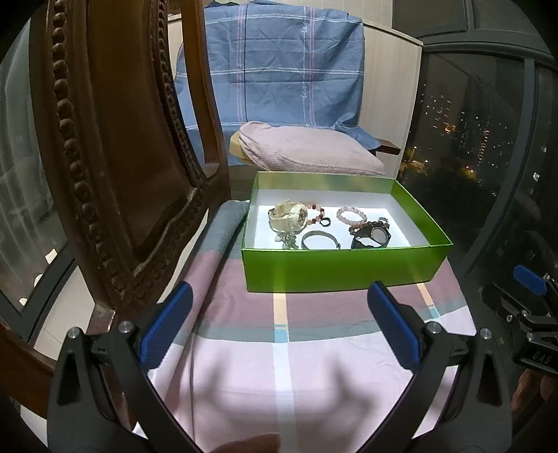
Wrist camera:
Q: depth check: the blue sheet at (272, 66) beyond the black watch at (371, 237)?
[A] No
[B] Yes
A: B
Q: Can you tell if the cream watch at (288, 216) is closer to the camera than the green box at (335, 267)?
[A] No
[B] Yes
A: A
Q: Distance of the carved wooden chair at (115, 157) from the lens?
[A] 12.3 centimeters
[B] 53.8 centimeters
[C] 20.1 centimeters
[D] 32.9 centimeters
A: A
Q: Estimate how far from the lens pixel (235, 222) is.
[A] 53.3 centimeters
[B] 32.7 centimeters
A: B
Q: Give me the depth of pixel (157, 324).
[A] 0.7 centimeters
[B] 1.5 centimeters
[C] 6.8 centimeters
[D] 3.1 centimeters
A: C
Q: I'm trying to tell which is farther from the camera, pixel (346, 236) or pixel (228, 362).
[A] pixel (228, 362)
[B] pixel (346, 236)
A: B
